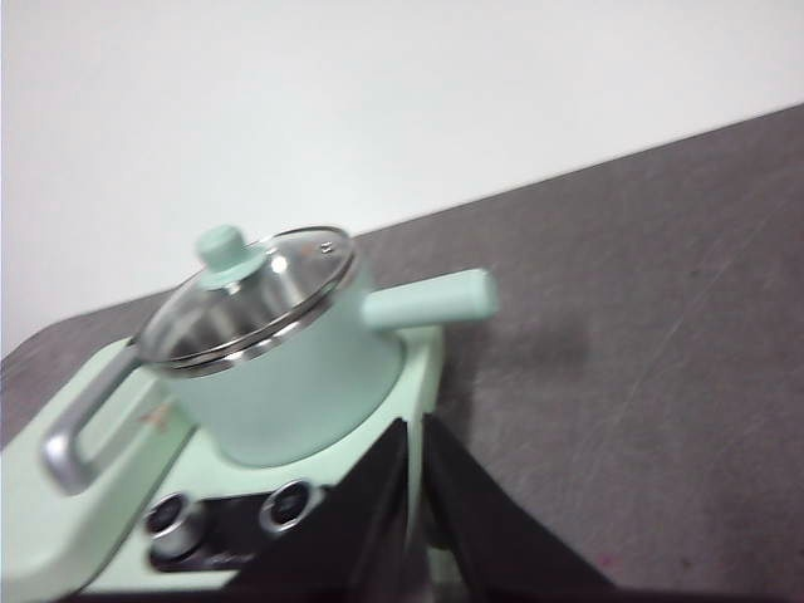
Could you work out how far sideways the hand must move to line up with the steamer at (295, 378)? [inches]
left: 2.7
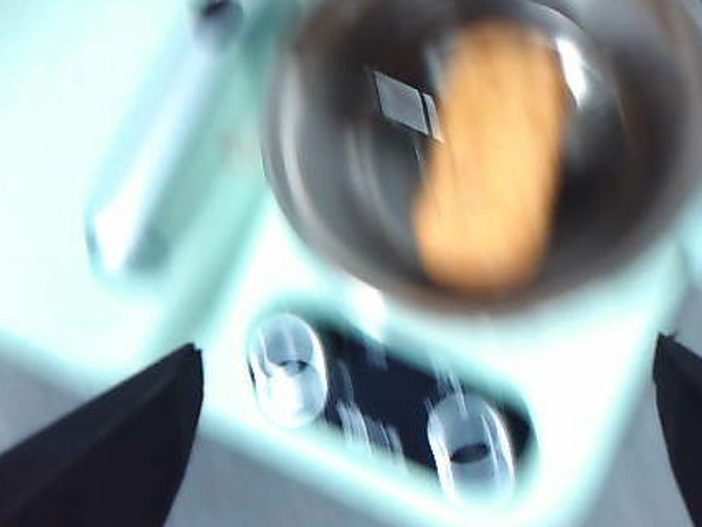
Could you work out how far sideways the hand must move to line up with the orange-brown oblong potato at (493, 159)? [inches]
right: 0.9
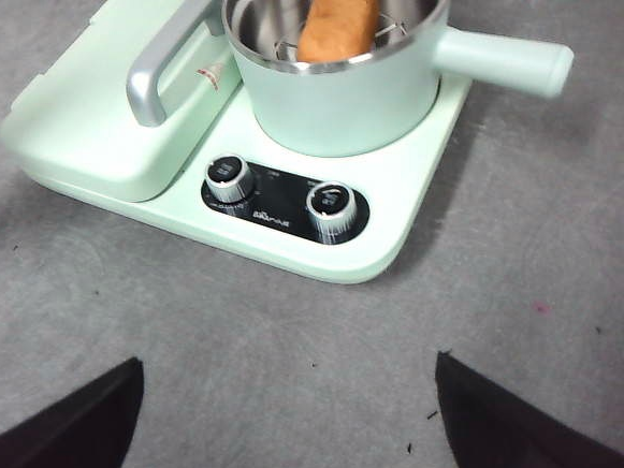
Could you work out how far sideways the hand must move to line up with the potato at (337, 27)? [inches]
right: 1.3
